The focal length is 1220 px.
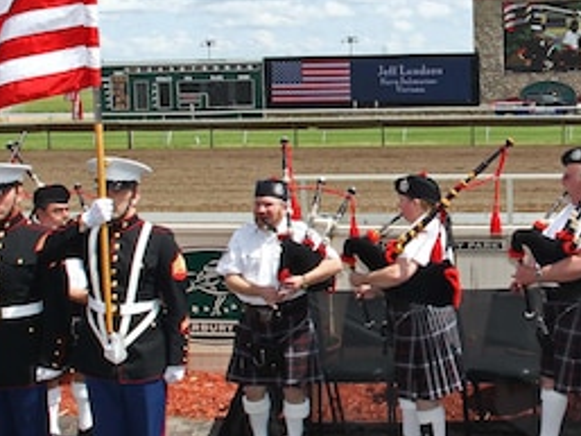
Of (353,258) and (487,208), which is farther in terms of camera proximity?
(487,208)

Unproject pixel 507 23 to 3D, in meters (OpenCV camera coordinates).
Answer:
(11.33, -10.18, 63.26)

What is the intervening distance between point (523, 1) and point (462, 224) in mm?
54158

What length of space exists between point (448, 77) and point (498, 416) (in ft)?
181

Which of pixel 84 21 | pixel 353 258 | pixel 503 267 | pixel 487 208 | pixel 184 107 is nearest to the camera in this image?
pixel 84 21

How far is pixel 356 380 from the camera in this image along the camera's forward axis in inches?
342

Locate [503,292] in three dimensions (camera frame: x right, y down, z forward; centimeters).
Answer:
(157, 55, 897)

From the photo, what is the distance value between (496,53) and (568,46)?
3.84 meters

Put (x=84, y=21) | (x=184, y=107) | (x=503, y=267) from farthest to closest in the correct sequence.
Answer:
(x=184, y=107), (x=503, y=267), (x=84, y=21)

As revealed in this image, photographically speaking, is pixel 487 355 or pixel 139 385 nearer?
pixel 139 385

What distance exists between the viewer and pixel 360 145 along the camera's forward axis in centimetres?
3668

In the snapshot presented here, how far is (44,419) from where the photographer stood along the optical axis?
731 centimetres

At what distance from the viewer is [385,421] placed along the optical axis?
9.24 m

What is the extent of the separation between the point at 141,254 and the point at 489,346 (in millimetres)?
3086

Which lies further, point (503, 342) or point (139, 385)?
point (503, 342)

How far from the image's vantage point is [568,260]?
7.51m

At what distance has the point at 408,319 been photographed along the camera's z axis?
313 inches

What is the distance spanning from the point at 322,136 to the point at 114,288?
3511cm

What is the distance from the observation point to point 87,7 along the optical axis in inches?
276

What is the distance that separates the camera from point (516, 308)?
353 inches

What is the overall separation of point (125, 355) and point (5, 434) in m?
0.92

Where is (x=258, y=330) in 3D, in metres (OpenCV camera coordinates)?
(-0.20, 0.76, 8.27)

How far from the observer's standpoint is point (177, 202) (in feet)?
79.4
